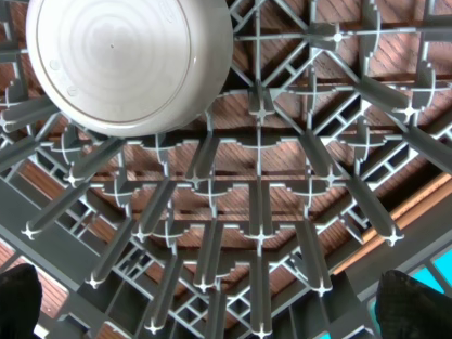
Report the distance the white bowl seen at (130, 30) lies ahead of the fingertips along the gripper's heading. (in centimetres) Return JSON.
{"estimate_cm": 11.3}
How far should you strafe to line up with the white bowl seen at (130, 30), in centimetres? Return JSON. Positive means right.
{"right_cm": -3.9}
